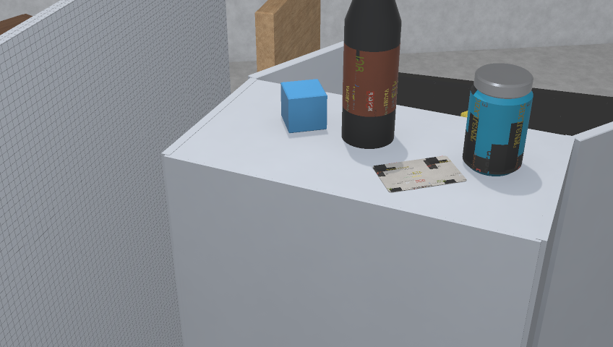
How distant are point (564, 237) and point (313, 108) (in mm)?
353

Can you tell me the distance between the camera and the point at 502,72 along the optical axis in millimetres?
773

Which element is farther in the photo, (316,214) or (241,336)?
(241,336)

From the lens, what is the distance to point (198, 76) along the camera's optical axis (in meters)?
1.64

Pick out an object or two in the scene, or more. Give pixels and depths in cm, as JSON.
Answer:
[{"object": "jar", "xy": [498, 119], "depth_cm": 76.3}, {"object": "block", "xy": [303, 105], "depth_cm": 87.0}]

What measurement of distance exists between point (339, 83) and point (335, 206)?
1.297 feet

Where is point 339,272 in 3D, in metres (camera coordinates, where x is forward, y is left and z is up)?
(0.822, -0.035, -0.106)

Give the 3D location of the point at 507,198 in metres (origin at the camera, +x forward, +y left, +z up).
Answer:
(0.768, -0.200, -0.025)

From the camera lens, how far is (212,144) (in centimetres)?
86.4

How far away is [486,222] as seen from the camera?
73.3cm

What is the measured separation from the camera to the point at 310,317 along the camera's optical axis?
2.862 ft

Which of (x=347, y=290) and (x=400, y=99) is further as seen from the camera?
(x=400, y=99)

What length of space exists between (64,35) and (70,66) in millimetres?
51

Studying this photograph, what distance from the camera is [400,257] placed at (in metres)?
0.78

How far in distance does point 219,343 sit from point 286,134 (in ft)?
0.92

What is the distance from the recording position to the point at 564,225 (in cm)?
93.2

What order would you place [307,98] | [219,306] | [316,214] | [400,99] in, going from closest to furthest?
1. [316,214]
2. [307,98]
3. [219,306]
4. [400,99]

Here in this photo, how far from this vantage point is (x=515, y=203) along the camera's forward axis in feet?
2.50
